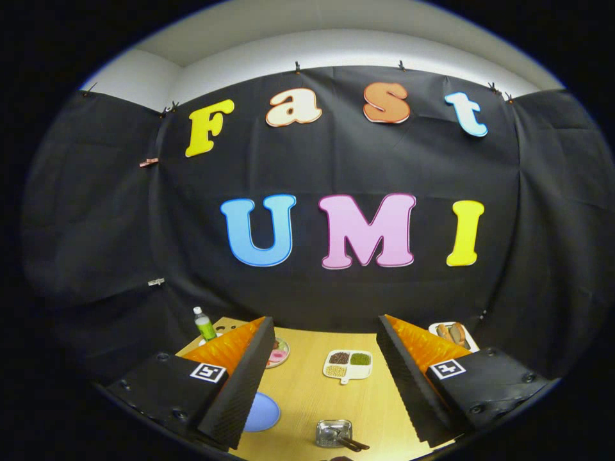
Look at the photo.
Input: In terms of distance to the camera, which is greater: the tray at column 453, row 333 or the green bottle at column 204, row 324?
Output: green bottle
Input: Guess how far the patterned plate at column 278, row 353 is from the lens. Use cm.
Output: 65
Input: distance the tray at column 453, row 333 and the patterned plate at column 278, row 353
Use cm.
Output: 60
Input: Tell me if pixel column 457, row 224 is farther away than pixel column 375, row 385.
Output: yes
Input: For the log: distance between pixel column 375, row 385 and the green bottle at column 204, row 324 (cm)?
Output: 65
